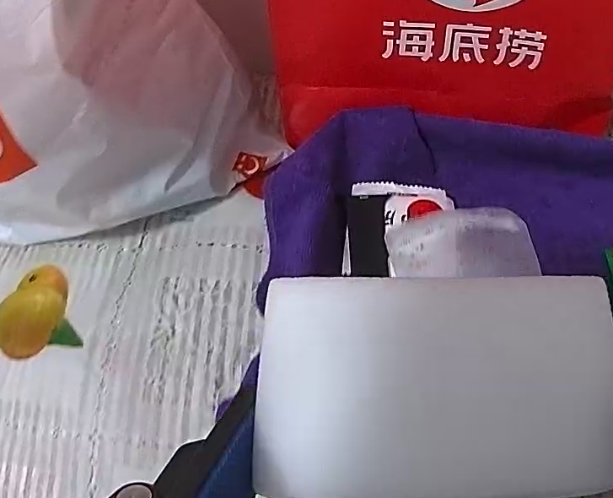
1. Which of these is closer to the viewer: the purple cloth near (536,176) or the white block near (439,387)?
The white block.
2. Would you say the point at (459,332) or the point at (611,150) is farther from the camera?
The point at (611,150).
3. In terms of distance to the camera, which is greater: the point at (403,72) or the point at (34,21)?
The point at (403,72).
4. Determine whether the fruit-print table cover near (115,345) is located at a distance greater than 700 millimeters from the camera.
No.
5. how far behind the point at (68,126), depth-wise, is the point at (408,240)? Report lengths in millimeters. Roughly is fine.
Roughly 59 millimeters.
